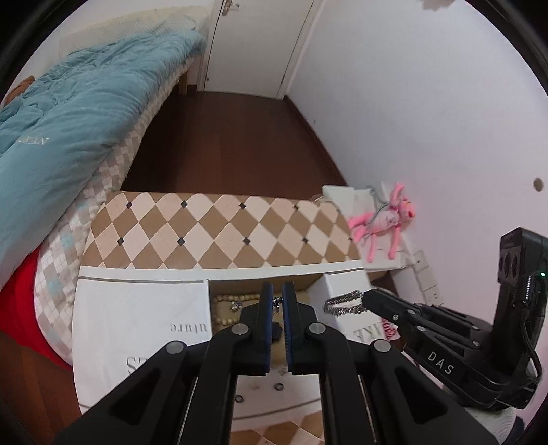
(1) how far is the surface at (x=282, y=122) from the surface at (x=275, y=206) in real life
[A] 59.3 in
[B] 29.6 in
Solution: [A] 59.3 in
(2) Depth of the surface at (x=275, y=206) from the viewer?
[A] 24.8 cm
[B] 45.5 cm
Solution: [B] 45.5 cm
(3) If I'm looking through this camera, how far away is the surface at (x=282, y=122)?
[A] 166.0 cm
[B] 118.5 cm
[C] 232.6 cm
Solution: [A] 166.0 cm
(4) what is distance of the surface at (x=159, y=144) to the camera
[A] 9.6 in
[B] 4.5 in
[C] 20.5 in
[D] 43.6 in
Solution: [D] 43.6 in
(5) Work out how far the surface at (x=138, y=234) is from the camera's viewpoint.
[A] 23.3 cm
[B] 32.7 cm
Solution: [B] 32.7 cm
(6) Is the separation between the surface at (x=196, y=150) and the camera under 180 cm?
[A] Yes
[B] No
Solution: [A] Yes
